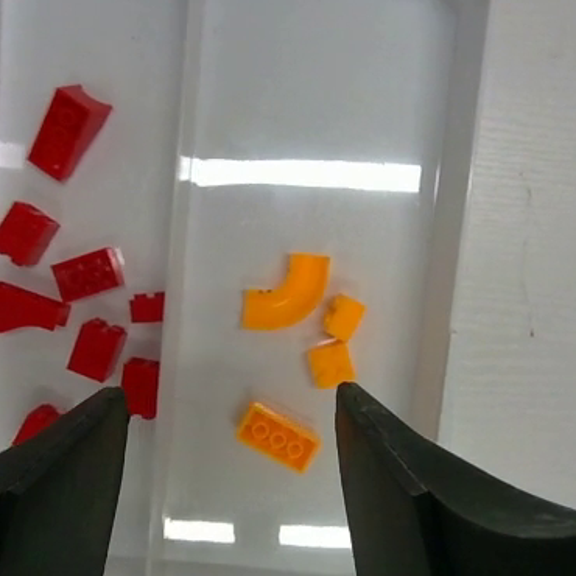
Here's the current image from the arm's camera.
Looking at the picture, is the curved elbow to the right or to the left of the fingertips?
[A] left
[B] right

B

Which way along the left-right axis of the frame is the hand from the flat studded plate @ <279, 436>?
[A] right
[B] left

B

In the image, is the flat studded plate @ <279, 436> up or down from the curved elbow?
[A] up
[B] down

B

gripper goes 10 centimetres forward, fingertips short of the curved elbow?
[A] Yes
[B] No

B

